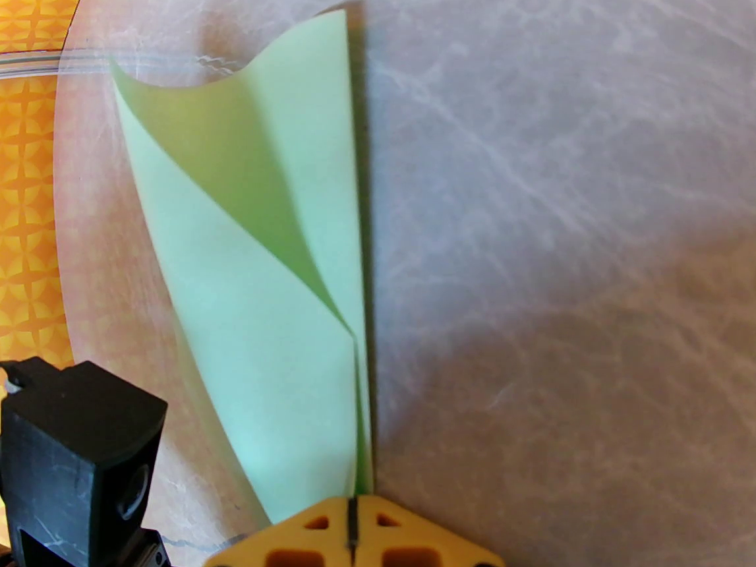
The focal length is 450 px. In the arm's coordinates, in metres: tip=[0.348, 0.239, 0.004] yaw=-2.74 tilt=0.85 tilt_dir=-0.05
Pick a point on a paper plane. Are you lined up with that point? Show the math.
Paper plane: pixel (258, 328)
Going straight down, the gripper lands at: (360, 497)
Error right in the image ≈ -0.026 m
Error up in the image ≈ 0.037 m
Image right, in the arm's axes = (cos(yaw), sin(yaw)) = (cos(-2.74), sin(-2.74)) = (-0.920, -0.391)
Image up, in the arm's axes = (-sin(yaw), cos(yaw)) = (0.391, -0.920)
Move = error right × image right + error up × image up = -0.026 × (-0.920, -0.391) + 0.037 × (0.391, -0.920) = (0.038, -0.024) m
New position = tip + move = (0.348, 0.239) + (0.038, -0.024) = (0.386, 0.215) m
Length of the move = √(0.038² + (-0.024)²) = 0.045 m
Lined up (within 0.02 m)? 0.045 ≥ 0.02, so no
